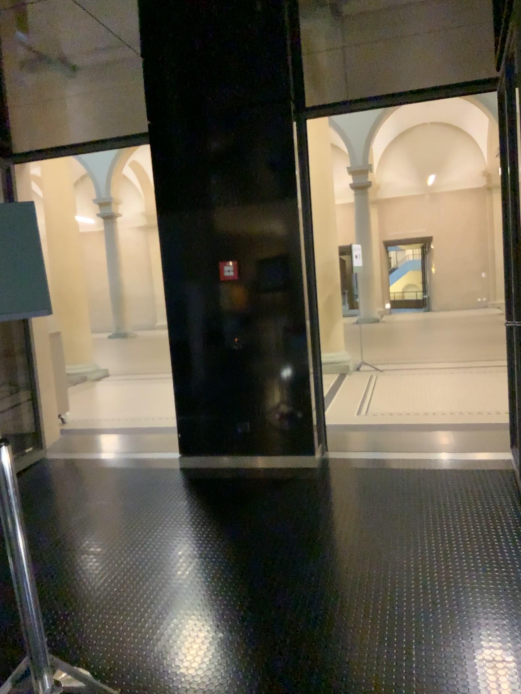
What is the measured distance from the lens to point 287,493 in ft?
12.4

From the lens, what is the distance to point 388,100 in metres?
4.20

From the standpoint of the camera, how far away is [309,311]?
4133mm

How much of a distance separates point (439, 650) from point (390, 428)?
280cm

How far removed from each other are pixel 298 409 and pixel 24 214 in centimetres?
261

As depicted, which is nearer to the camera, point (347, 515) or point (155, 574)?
point (155, 574)

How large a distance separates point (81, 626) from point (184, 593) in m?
0.47

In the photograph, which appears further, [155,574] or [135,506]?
[135,506]

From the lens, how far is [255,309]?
4.21 m

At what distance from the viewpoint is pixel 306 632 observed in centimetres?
237

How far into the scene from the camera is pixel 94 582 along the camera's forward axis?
2865 millimetres

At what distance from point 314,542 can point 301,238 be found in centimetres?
214

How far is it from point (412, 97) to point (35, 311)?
10.5 ft

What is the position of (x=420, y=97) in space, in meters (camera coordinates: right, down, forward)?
(1.14, -1.71, 4.10)

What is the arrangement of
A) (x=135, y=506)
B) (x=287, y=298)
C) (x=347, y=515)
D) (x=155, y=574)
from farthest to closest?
1. (x=287, y=298)
2. (x=135, y=506)
3. (x=347, y=515)
4. (x=155, y=574)

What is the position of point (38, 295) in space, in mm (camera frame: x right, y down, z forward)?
(-807, -160, 2121)

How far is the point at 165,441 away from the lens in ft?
16.1

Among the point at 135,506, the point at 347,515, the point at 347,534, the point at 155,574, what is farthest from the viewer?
the point at 135,506

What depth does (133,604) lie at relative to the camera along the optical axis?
2664 mm

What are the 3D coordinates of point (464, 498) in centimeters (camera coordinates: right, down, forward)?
(123, 96, 350)

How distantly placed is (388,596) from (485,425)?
8.04 feet

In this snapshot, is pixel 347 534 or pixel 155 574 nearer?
pixel 155 574

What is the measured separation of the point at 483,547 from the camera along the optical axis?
296cm
